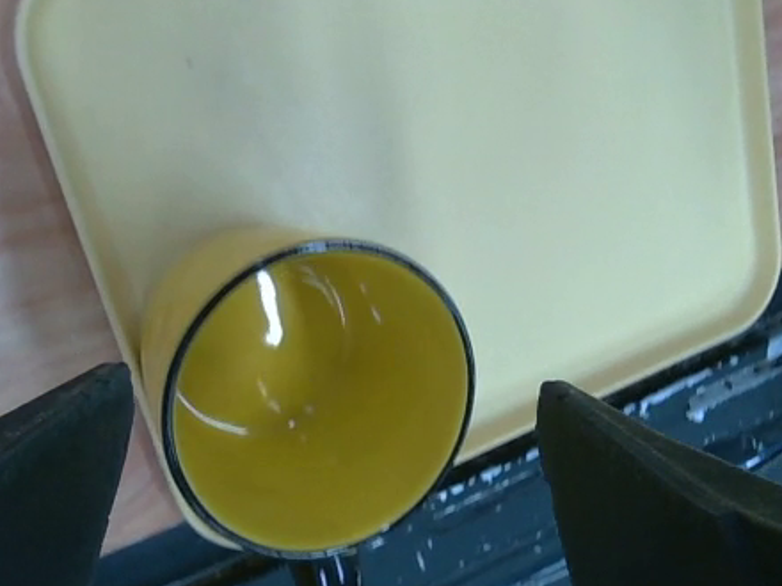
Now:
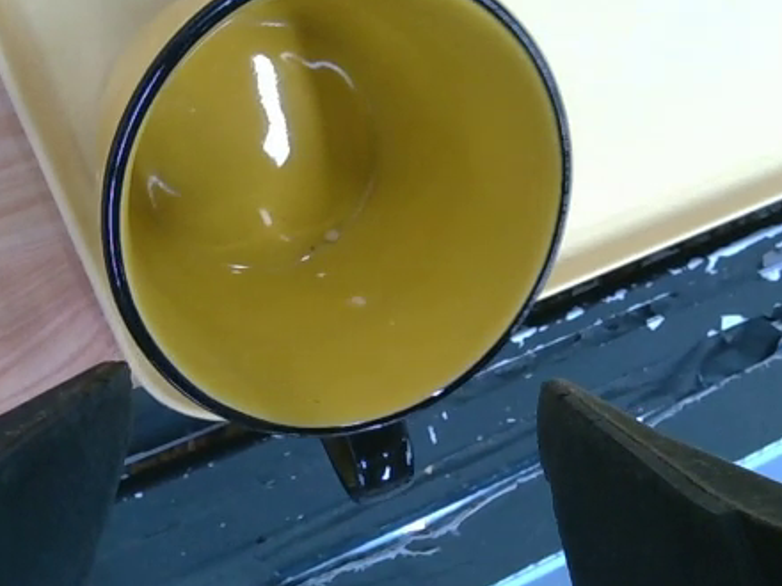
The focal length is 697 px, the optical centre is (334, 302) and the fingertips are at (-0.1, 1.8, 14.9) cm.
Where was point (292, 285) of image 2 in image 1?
[281, 446]
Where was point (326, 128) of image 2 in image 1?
[306, 323]
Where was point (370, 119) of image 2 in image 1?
[338, 317]
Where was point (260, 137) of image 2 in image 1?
[263, 333]
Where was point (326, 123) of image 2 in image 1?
[306, 319]
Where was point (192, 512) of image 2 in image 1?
out of view
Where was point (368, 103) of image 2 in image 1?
[336, 305]
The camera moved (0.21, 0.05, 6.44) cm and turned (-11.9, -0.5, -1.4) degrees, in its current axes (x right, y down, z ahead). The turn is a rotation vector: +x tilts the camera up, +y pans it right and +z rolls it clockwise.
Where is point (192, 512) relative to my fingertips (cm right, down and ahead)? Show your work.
Match in image 1: out of view, so can't triangulate
Depth ≈ 23.6 cm
Right of the camera = (x − centre x) × depth / focal length = (192 − 334) × 23.6 / 697 = -4.8 cm
Down from the camera = (y − centre y) × depth / focal length = (512 − 302) × 23.6 / 697 = 7.1 cm
Offset = (right, down, depth) − fingertips = (-4.8, 7.1, 23.6) − (-0.1, 1.8, 14.9) = (-4.7, 5.3, 8.7) cm
If I closed now, would that point be between the fingertips? no
